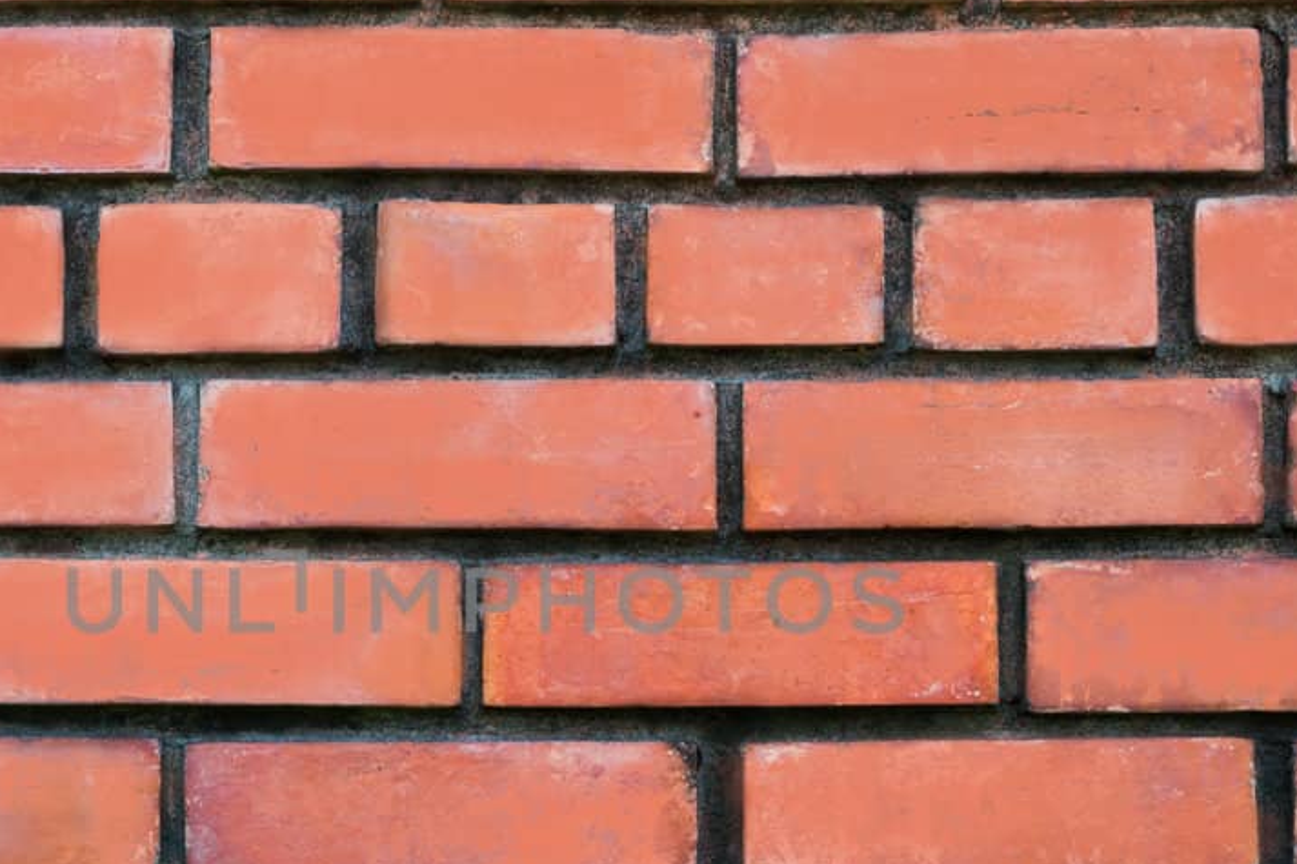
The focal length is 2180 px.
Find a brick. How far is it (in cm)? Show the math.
Position in the image: (1003, 102)
Endpoints: (741, 102), (1259, 97)
Size in the image = √((1259 − 741)² + (102 − 97)²) = 518 px
Actual size ≈ 21.0 cm
Distance = focal length × actual size ÷ size in the image = 2180 × 21.0 ÷ 518 = 88.4 cm
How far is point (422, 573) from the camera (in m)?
0.885
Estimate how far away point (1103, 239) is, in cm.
88.0
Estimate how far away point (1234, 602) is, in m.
0.875
